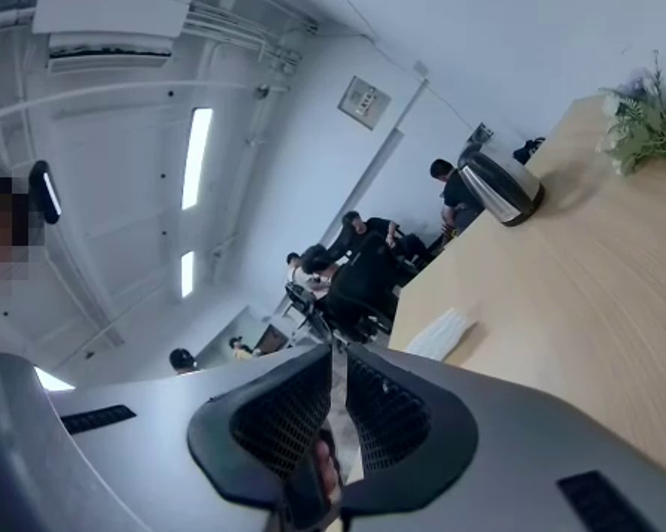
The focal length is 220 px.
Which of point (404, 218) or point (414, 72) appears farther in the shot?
point (404, 218)

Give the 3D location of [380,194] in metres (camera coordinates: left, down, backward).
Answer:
(-0.636, -0.939, -2.842)

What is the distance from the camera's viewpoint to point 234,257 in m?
4.649

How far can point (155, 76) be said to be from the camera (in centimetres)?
123.9

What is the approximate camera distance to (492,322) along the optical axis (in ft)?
1.276

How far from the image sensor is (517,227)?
0.466 meters

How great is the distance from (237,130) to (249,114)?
27.9cm

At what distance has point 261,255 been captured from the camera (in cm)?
426.8

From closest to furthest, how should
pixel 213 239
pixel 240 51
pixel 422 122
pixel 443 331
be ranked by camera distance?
pixel 443 331, pixel 240 51, pixel 422 122, pixel 213 239

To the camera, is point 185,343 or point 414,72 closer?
point 414,72

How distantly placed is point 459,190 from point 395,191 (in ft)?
3.716

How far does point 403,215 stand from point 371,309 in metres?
1.880

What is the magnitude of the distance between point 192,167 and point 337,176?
179.1 centimetres

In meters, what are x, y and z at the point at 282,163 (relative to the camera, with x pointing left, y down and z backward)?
(0.751, -1.498, -3.044)

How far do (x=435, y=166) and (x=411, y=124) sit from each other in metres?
0.782

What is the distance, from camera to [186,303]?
14.364ft

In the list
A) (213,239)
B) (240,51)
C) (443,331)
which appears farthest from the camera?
(213,239)

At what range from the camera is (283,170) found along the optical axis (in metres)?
3.105

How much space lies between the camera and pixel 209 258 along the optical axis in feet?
13.713

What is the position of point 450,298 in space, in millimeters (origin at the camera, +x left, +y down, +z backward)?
(-323, 96, -585)

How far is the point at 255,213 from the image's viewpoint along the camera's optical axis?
3761mm

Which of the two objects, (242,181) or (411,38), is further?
(242,181)

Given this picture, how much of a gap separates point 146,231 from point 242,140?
1.869 m
